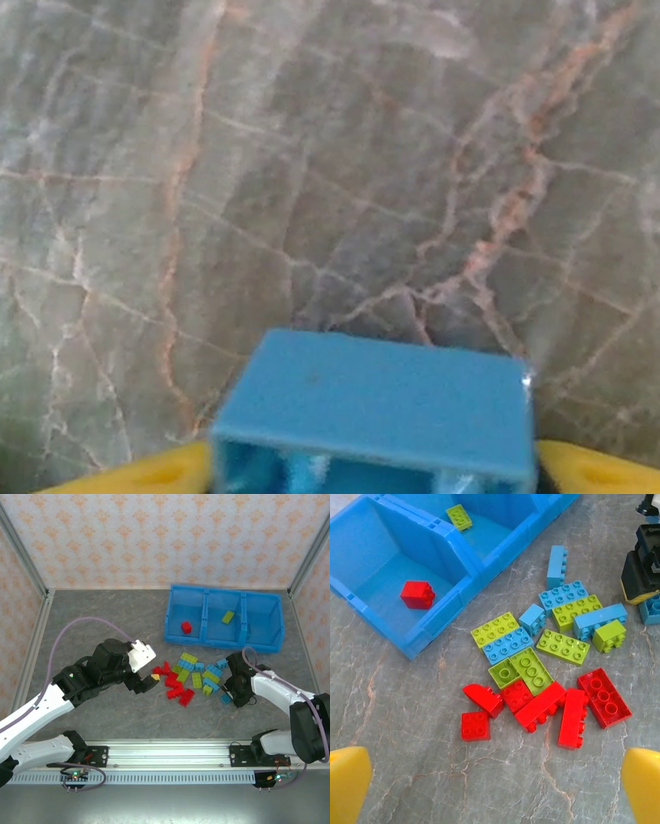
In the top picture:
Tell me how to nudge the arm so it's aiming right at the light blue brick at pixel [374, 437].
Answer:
1 millimetre to the left / 23 millimetres up.
